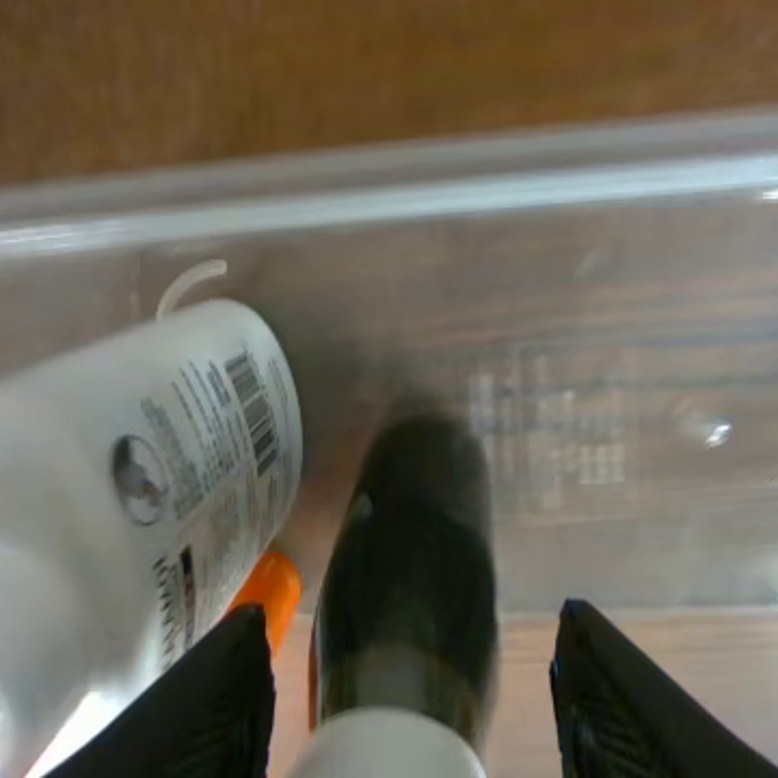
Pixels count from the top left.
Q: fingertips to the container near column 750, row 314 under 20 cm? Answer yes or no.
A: Yes
